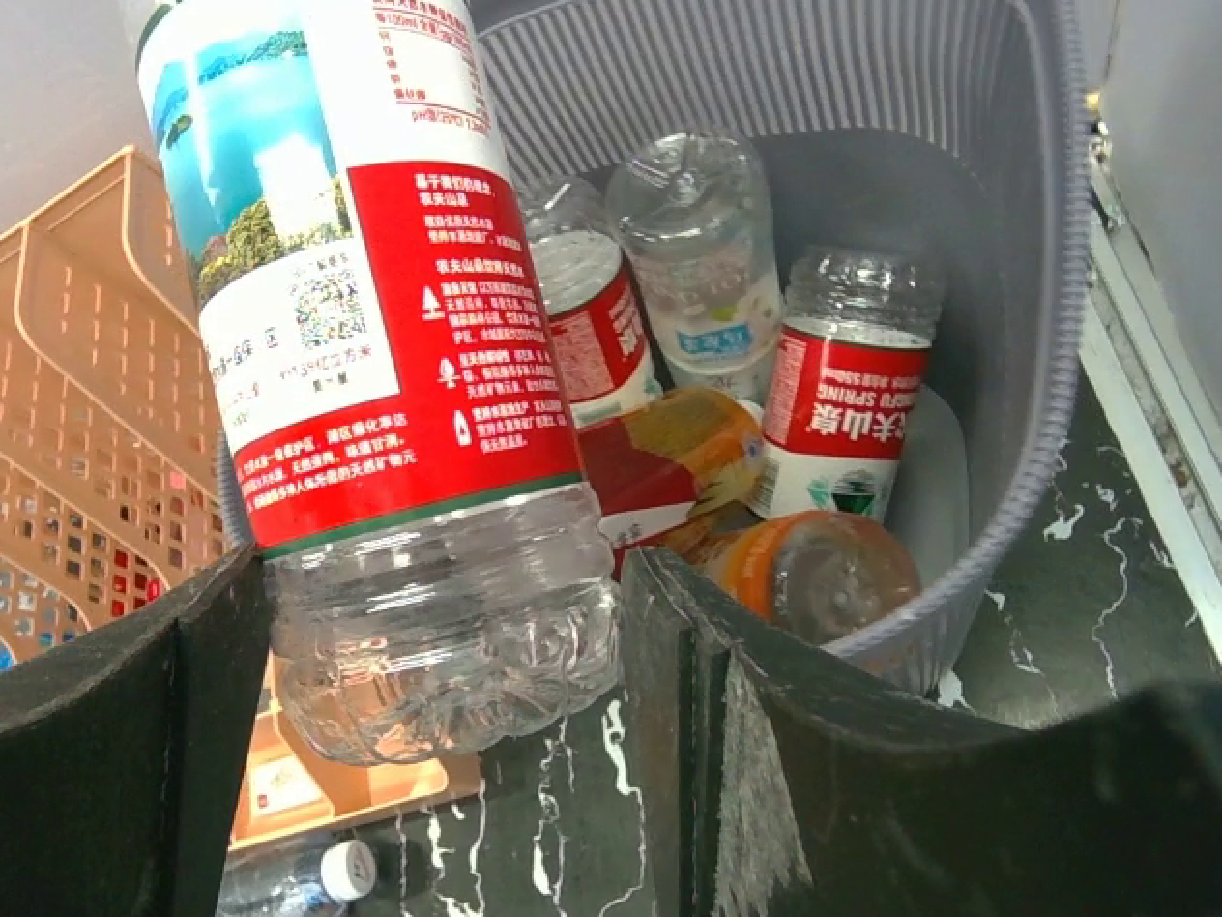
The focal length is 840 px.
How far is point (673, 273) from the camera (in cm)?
35.4
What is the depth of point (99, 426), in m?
0.57
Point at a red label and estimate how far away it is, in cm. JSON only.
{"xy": [845, 387], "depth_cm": 35.7}
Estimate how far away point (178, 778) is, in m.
0.10
